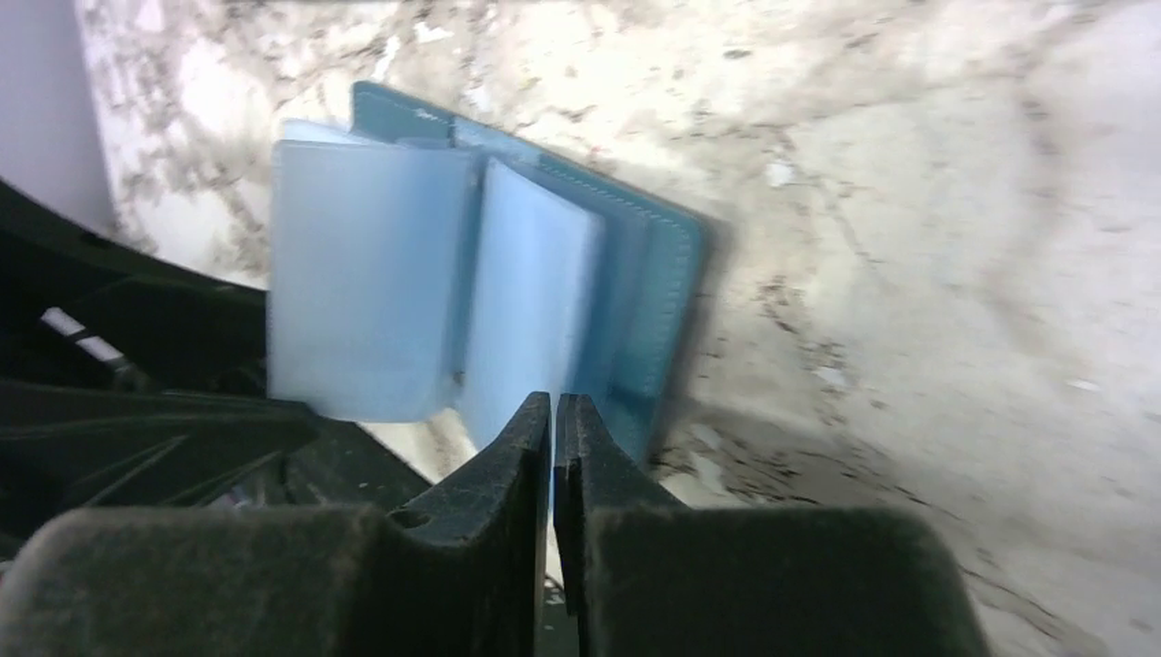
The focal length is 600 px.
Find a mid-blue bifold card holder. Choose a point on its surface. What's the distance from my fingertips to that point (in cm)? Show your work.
Where the fingertips would meet: pixel (557, 406), depth: about 14.9 cm
Mid-blue bifold card holder: pixel (485, 274), depth: about 18.2 cm
Forward = object depth - fingertip depth = 18.2 - 14.9 = 3.3 cm
Right of the fingertips: about -2.4 cm
Down from the fingertips: about -3.6 cm
Total distance = sqrt(forward^2 + right^2 + down^2) = sqrt(3.3^2 + (-2.4)^2 + (-3.6)^2) = 5.4 cm
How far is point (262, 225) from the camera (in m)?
0.316
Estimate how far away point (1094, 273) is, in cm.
9.5
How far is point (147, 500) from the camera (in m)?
0.184
